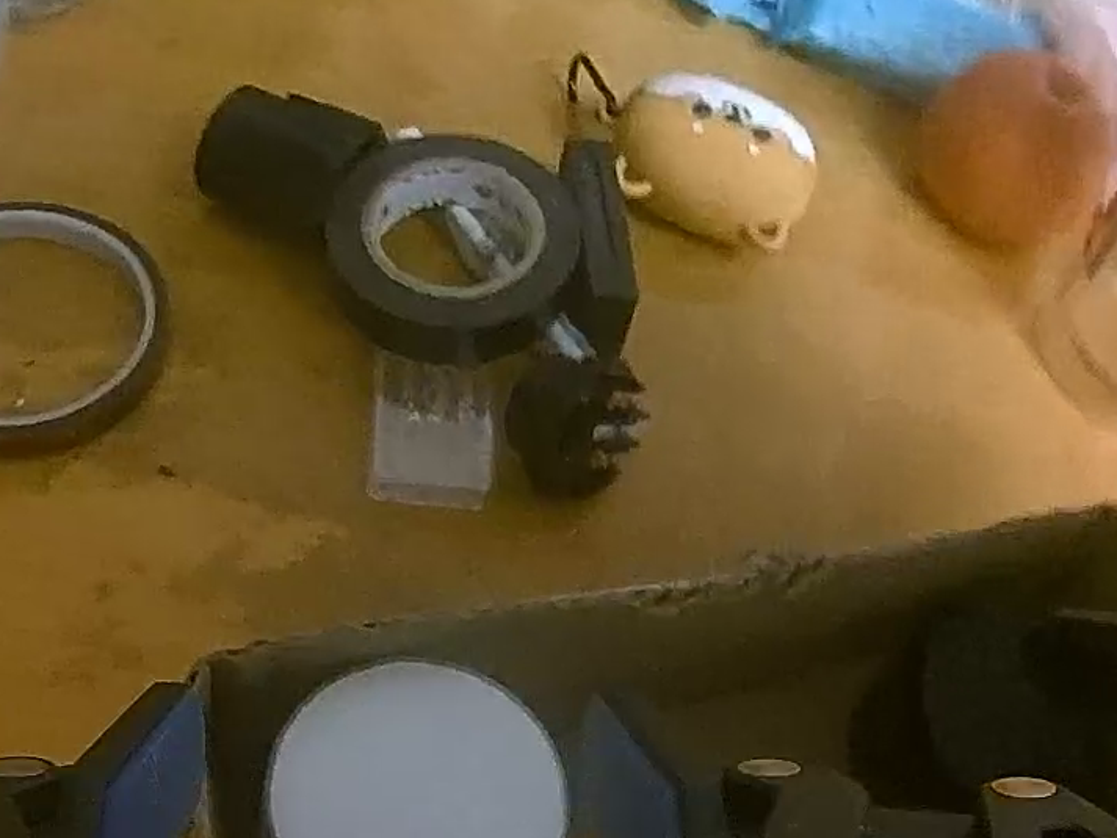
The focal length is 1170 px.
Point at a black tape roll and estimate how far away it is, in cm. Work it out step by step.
Position in the image: (419, 317)
Edges: (328, 250), (580, 250)
Size in pixels = 580 - 328 = 252 px
Real size ≈ 7.0 cm
Depth = focal length · real size / size in pixels = 1170 · 7.0 / 252 = 32.5 cm
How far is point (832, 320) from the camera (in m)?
0.37
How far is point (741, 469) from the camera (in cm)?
33.1
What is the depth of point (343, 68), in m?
0.41
